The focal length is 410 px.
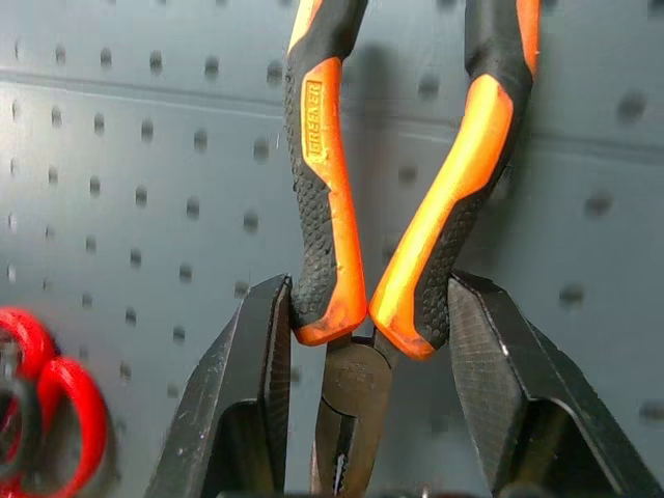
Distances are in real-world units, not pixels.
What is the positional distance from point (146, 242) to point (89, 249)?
0.093ft

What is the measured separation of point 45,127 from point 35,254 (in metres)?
0.051

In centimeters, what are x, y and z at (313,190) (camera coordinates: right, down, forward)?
(-0.3, -1.3, 8.8)

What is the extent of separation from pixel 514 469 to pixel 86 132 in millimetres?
166

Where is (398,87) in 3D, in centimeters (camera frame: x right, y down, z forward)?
(1.9, -4.5, 11.1)

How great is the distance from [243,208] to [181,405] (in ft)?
0.244

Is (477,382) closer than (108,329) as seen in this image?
Yes

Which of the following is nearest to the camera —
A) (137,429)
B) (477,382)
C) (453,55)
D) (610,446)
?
(610,446)

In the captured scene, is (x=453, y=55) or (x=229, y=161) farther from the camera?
(x=229, y=161)

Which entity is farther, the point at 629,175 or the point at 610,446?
the point at 629,175

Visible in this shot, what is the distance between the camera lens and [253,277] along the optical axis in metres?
0.130

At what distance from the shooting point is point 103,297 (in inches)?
6.02

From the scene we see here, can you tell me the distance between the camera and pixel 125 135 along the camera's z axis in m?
0.143

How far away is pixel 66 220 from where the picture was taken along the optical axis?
0.156 meters

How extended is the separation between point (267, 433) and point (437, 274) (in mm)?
45

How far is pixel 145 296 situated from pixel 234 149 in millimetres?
62

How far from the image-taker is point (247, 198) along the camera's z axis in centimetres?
12.8

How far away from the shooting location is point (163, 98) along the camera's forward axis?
0.446ft

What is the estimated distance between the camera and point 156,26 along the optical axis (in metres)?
0.135

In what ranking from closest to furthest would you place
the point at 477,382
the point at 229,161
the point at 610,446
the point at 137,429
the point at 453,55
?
the point at 610,446 < the point at 477,382 < the point at 453,55 < the point at 229,161 < the point at 137,429

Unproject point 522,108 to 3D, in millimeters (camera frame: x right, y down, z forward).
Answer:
(41, -30, 86)

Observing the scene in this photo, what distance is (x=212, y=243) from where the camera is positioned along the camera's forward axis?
134 millimetres

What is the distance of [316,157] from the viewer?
0.088m
